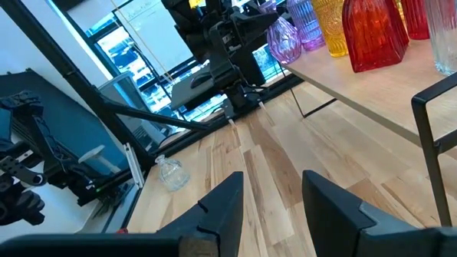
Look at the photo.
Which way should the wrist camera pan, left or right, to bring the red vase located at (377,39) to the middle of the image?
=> Right.
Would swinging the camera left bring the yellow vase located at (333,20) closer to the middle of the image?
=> No.
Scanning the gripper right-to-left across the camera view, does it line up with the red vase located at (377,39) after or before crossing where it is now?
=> Before.
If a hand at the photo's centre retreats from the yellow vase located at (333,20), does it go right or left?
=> Left.
